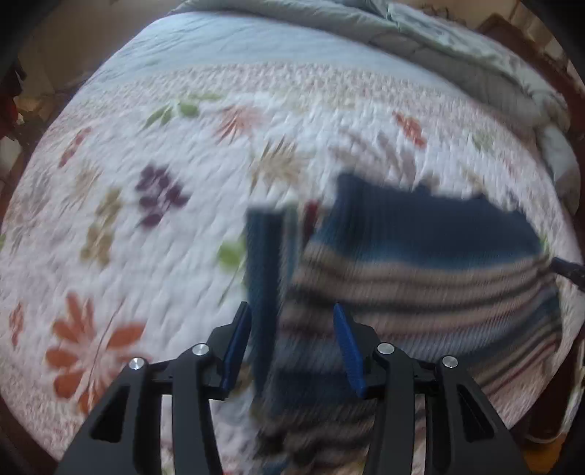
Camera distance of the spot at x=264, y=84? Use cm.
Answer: around 30.6 centimetres
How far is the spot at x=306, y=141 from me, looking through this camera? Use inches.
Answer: around 9.8 inches
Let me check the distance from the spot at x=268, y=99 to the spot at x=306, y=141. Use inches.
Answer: around 4.6 inches
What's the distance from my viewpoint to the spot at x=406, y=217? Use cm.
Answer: around 19.3 centimetres
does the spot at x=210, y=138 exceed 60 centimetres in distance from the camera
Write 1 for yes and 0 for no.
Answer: 0
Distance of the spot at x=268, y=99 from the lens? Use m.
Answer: around 0.285 metres
